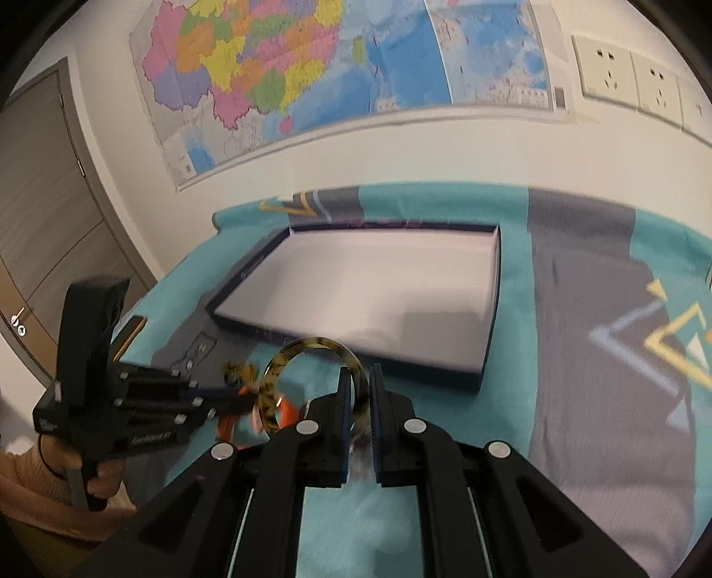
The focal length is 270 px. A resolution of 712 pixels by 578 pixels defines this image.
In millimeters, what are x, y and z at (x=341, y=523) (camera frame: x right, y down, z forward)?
(-10, 132, 127)

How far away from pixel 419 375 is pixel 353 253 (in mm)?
203

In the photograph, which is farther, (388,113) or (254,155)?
(254,155)

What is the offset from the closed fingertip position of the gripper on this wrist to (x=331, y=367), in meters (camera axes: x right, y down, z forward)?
(-0.023, 0.013, 0.093)

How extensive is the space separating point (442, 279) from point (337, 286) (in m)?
0.113

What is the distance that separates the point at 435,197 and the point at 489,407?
29.4cm

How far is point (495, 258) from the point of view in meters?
0.246

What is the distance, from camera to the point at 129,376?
0.152 meters

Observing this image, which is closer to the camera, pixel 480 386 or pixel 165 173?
pixel 480 386

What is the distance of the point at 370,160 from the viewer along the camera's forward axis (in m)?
0.375

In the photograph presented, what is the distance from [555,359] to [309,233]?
13.56 inches

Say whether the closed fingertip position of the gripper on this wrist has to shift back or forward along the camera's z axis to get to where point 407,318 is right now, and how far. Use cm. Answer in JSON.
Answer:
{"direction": "forward", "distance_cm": 10.8}

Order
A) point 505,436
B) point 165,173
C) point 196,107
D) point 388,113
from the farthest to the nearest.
point 165,173 → point 196,107 → point 388,113 → point 505,436

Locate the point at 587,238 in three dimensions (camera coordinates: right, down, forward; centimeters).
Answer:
(31.1, -9.4, 26.3)

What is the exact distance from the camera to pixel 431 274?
0.270 metres

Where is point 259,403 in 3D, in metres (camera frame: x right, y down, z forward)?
(-0.053, 0.051, 0.133)

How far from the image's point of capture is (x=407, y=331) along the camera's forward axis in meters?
0.226

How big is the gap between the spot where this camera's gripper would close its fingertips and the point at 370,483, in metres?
0.075

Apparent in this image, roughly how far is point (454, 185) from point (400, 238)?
120 mm

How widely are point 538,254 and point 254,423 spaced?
322 mm

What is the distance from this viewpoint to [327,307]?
27.6 centimetres

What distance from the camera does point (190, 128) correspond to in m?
0.457

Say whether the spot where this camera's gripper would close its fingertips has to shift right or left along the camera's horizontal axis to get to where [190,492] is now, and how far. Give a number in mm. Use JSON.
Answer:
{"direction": "left", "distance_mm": 42}

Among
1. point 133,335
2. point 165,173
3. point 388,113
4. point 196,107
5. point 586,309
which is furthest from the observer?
point 165,173

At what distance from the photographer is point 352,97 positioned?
0.308 m

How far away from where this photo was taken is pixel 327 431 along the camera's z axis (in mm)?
78

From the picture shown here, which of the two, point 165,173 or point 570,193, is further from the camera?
point 165,173
